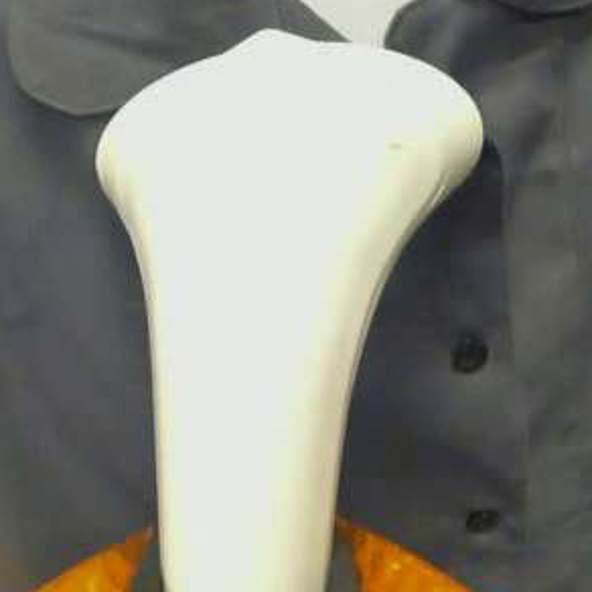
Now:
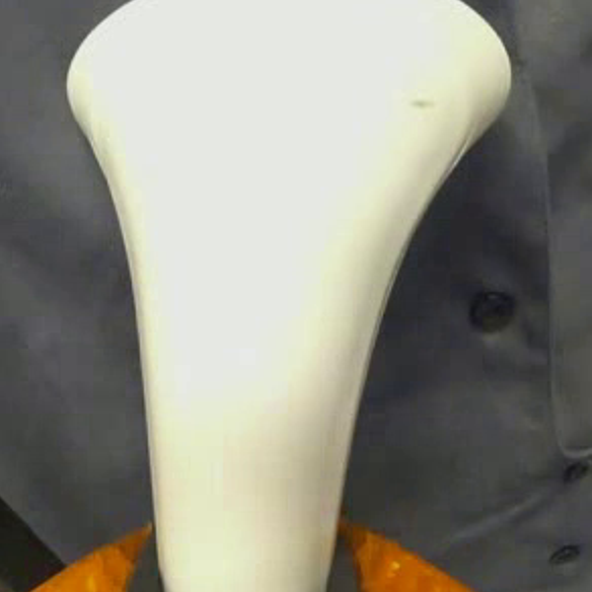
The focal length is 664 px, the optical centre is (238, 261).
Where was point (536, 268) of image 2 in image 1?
[517, 494]
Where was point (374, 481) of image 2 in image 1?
out of view
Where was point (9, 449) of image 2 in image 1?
out of view
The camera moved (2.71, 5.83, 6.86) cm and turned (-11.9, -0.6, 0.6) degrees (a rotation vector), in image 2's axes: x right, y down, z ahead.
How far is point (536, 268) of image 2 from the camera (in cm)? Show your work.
In image 1: (517, 494)
Lens distortion: too large to triangulate
Depth ≈ 20.7 cm
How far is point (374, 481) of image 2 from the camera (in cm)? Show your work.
In image 1: out of view, so can't triangulate
Depth ≈ 24.7 cm
